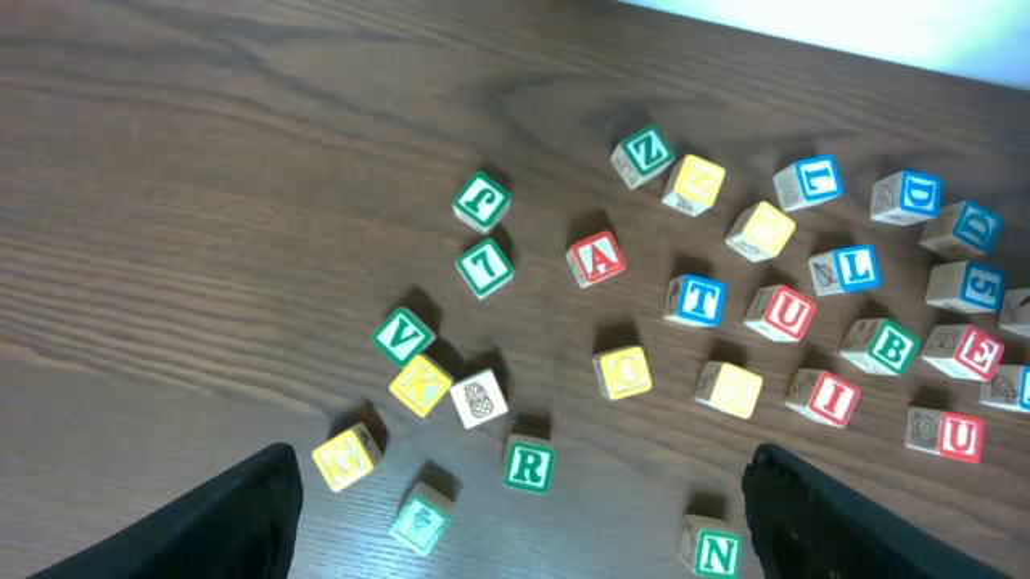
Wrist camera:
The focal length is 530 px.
If the arm picks up objects in order from the right of the image to the left, which does it grab first, the pineapple drawing at 480,404 or the block at 959,234? -> the block
If your eyes travel down the frame, which of the block at 959,234 or the yellow cube at 420,386 is the final one they meet? -> the yellow cube
A tight bounding box around the block at 959,234 must grow to also include the pineapple drawing at 480,404. Which side edge has to be pushed outward, the right or left one? -> left
